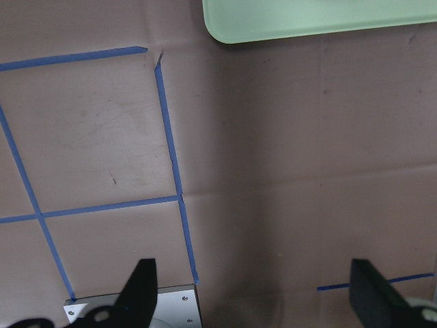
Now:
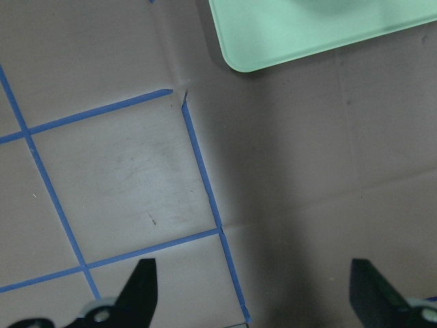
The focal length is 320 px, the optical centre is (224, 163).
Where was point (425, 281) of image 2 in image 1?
hidden
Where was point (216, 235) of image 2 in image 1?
[176, 202]
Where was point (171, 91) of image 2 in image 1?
[146, 49]
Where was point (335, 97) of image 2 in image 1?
[313, 84]
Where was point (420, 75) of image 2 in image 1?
[399, 75]
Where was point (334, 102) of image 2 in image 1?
[311, 89]
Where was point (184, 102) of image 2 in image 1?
[158, 64]
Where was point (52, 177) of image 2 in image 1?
[10, 121]
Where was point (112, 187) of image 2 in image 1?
[74, 141]
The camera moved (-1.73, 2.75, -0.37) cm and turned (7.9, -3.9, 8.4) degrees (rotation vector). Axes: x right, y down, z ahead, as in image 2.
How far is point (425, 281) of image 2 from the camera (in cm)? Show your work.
Match in image 1: hidden, so can't triangulate
Estimated depth ~ 57.9 cm
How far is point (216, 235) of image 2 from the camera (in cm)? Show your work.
Match in image 1: (176, 202)
Lens distortion: small
With the camera's turn undone = (176, 202) rotated by (-7.9, 3.9, -8.4) degrees = (207, 252)
Parallax in y = 252 - 235 = 17 px
Pixels from centre = 252 - 163 = 89 px
Depth = (focal length * move down - pixels from centre * move ahead) / parallax = (320 * 2.75 - 89 * (-0.37)) / 17 = (880 - (-32.93)) / 17 = 912.93 / 17 = 53.7 cm
